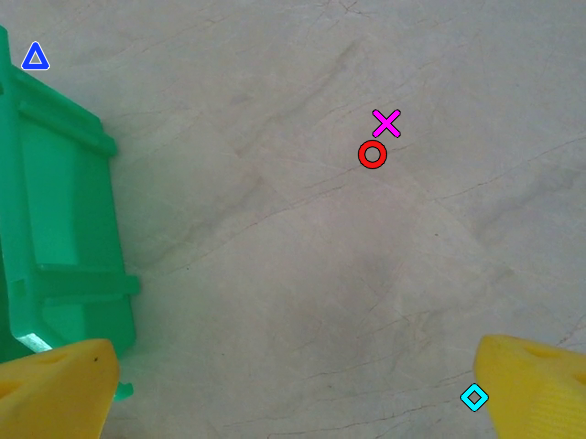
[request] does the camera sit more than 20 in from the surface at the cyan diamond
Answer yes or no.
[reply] no
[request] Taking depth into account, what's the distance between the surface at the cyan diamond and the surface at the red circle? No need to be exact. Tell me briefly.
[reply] They're about 5 in apart.
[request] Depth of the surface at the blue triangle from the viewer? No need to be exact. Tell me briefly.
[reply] Somewhere near 10 in.
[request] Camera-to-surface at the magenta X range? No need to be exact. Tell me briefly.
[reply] Its depth is about 8 in.
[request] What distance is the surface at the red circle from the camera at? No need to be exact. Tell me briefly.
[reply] Maybe 8 in.
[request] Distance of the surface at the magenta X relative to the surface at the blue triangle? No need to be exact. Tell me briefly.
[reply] Just about 10 in.
